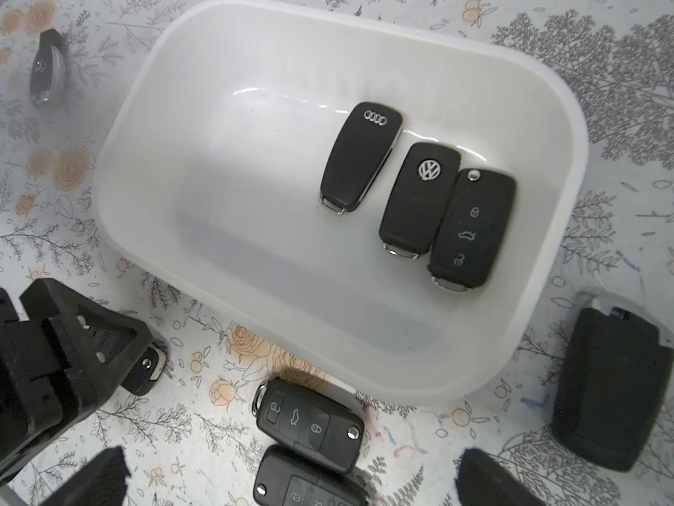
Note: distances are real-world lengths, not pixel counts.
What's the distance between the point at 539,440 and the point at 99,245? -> approx. 0.328 m
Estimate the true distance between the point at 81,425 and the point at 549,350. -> approx. 0.319 m
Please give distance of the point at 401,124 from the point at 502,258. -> approx. 0.097 m
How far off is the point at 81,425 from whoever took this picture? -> approx. 0.230 m
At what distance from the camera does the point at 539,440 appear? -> approx. 0.198 m
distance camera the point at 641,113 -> approx. 0.232 m
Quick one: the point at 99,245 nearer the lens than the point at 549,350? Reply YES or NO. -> NO
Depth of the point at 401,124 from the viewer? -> approx. 0.229 m
